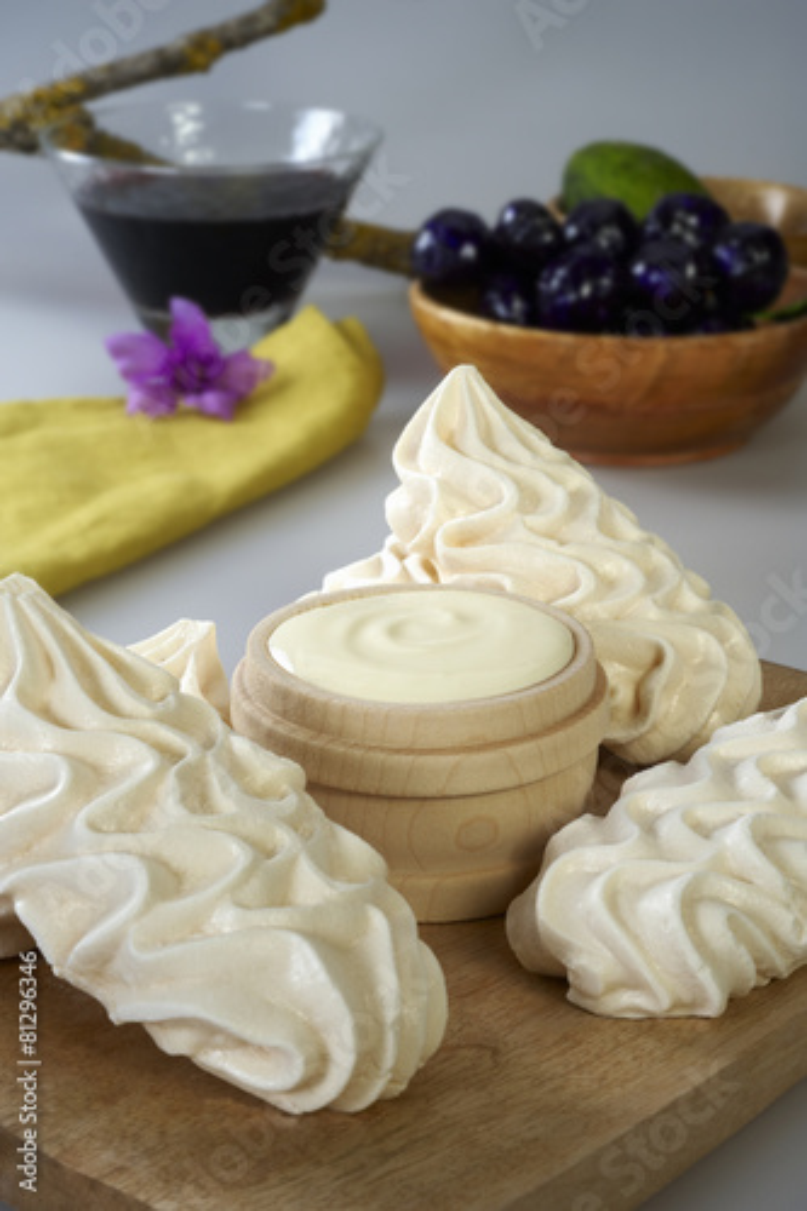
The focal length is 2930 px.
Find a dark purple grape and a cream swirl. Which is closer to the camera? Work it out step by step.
Dark purple grape: at (582, 291), depth ≈ 83.9 cm
Cream swirl: at (563, 565), depth ≈ 62.5 cm
Depths: 62.5 < 83.9
Closer: cream swirl
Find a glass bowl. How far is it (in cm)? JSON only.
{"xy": [212, 202], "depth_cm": 92.3}
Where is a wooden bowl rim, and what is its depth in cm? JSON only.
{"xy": [415, 708], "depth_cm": 55.7}
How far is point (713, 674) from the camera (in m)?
0.617
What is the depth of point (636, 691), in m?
0.618
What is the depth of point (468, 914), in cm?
57.7
